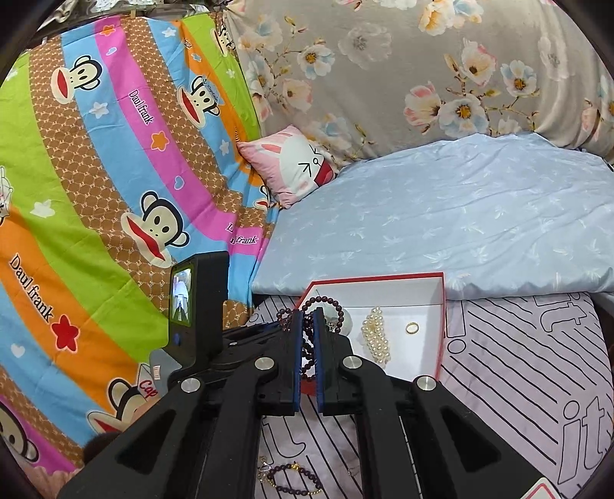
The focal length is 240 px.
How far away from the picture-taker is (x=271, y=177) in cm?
93.1

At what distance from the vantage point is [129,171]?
0.478m

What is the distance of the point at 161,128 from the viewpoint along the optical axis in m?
0.558

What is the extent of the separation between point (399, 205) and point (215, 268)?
0.543 metres

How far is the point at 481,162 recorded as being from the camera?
23.09 inches

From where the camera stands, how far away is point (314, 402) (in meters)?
0.284

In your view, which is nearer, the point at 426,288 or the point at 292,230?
the point at 426,288

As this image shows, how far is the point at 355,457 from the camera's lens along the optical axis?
7.68 inches

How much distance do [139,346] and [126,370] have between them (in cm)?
5.9

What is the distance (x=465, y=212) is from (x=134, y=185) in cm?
81.6

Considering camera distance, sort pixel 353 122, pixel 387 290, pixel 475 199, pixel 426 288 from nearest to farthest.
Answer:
pixel 426 288, pixel 387 290, pixel 475 199, pixel 353 122

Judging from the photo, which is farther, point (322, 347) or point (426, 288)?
point (426, 288)

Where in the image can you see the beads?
[307, 346]

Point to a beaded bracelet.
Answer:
(296, 480)

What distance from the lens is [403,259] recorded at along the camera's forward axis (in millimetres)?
408

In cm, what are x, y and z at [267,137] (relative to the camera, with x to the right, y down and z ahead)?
(-18.4, -54.3, 96.1)

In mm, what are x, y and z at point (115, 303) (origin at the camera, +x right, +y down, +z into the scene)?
(-393, 92, 362)

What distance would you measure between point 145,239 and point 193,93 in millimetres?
592

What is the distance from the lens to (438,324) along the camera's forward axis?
30.1 centimetres

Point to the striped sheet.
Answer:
[518,365]
